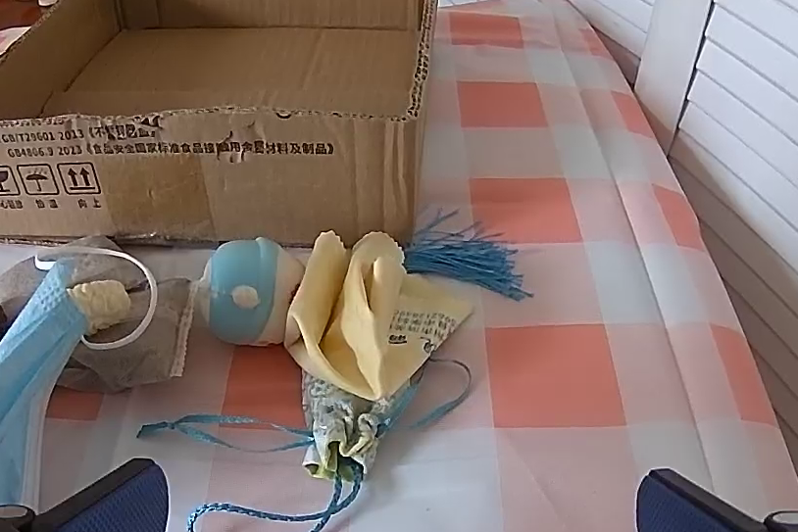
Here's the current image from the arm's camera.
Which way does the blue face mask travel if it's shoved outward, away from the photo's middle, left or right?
Left
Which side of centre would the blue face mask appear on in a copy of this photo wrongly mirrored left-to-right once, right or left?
Right
